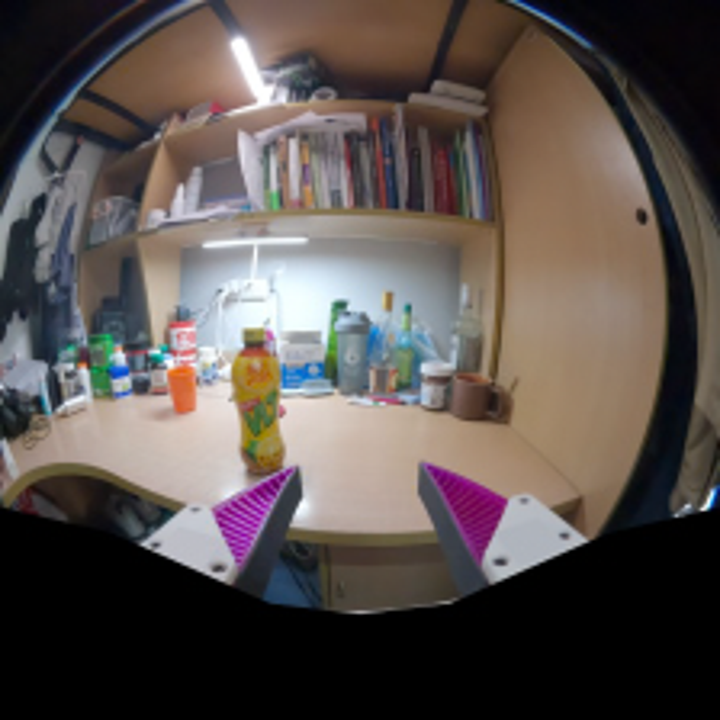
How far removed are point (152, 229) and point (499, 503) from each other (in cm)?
89.1

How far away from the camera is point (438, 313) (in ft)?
3.217

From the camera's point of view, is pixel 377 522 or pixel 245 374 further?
pixel 245 374

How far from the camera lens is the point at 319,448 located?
0.464 meters

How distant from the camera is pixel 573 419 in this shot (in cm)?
35.3

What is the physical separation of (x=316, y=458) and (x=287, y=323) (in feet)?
2.108

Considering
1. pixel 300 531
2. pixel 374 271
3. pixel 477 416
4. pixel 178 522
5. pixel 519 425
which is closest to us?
pixel 178 522

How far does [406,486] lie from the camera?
1.185 feet

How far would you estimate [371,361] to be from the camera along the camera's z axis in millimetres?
755

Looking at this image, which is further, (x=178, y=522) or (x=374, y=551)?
(x=374, y=551)

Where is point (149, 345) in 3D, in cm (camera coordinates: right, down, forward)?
(-70.8, -4.3, 73.6)

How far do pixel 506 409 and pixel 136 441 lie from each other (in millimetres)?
800

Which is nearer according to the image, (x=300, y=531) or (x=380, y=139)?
(x=300, y=531)

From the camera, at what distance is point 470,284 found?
2.598ft

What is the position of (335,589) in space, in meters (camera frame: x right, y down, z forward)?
(-0.055, 0.494, 0.440)

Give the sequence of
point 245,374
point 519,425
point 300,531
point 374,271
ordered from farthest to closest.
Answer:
point 374,271 > point 519,425 > point 245,374 > point 300,531

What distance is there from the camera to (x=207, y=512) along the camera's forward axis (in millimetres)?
85

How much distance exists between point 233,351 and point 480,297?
81.6 centimetres

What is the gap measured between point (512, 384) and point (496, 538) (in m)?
0.595

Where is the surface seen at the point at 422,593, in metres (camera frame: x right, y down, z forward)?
(0.139, 0.536, 0.455)

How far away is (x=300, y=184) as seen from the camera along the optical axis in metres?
0.602

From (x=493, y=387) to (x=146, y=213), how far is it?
109.4 centimetres

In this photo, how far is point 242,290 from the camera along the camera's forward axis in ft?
3.024
